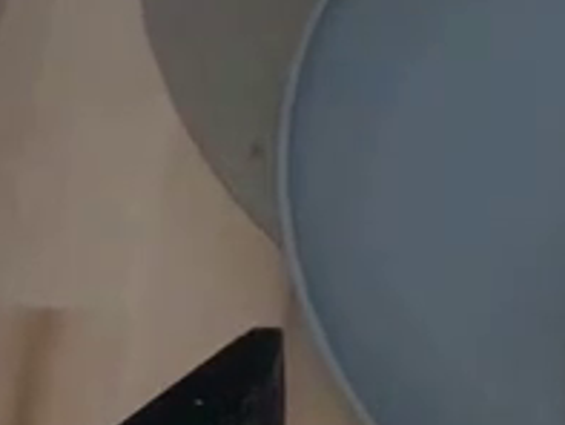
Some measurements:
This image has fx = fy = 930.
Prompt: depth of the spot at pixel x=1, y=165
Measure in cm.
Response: About 31.7 cm.

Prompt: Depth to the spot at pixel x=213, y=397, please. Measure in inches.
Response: About 3.4 in.

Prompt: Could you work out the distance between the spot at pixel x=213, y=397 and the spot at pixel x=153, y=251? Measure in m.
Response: About 0.214 m.

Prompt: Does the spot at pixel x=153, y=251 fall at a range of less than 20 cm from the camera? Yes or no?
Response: No.

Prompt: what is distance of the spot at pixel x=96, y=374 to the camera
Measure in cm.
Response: About 28.5 cm.

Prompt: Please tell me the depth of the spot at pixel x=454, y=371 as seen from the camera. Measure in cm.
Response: About 26.1 cm.

